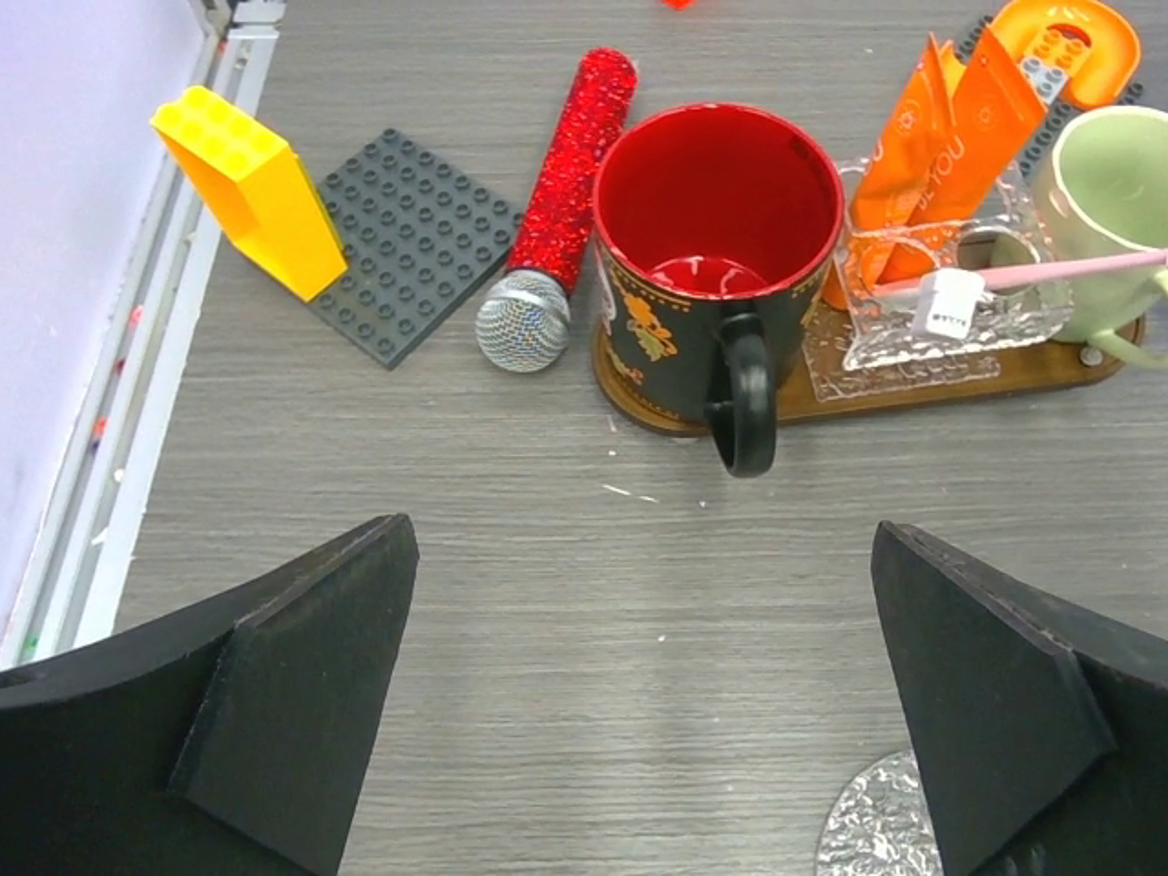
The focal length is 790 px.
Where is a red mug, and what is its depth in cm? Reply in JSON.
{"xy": [716, 199], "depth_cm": 38.8}
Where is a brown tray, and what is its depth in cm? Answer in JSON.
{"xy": [1033, 369], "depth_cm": 42.0}
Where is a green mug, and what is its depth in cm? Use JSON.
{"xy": [1136, 181], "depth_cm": 40.2}
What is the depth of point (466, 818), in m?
0.349
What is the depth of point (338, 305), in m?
0.451
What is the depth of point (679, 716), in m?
0.368
